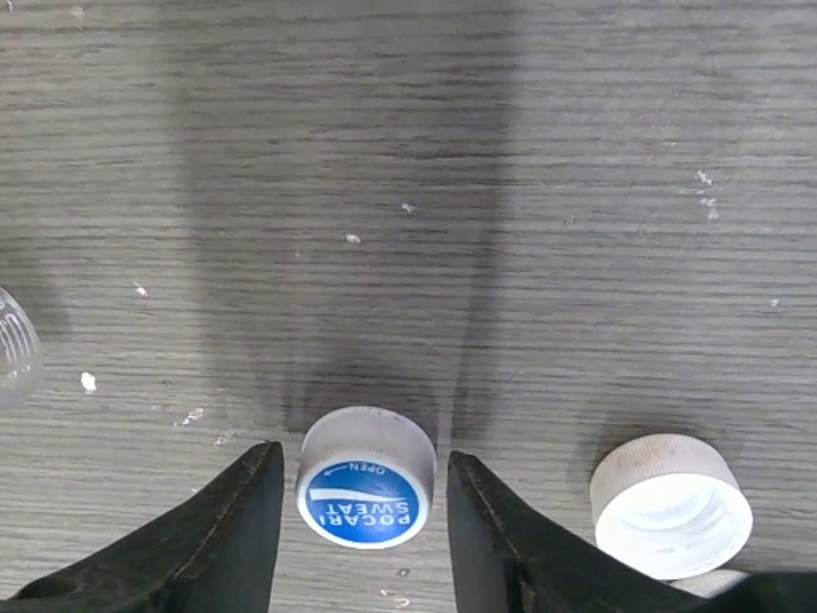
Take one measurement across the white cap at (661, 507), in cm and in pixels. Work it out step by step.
Actual size ~ 2.9 cm
Edges: (594, 516), (745, 497)
Apparent size = sqrt((745 - 594)**2 + (516 - 497)**2) = 152 px
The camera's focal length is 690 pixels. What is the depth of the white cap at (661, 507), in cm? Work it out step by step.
Depth = focal length * actual size / apparent size = 690 * 2.9 / 152 = 13.2 cm
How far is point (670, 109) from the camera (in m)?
0.110
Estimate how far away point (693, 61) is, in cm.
10.5
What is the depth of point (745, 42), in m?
0.103
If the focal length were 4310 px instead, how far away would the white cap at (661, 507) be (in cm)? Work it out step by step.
Depth = focal length * actual size / apparent size = 4310 * 2.9 / 152 = 82.2 cm
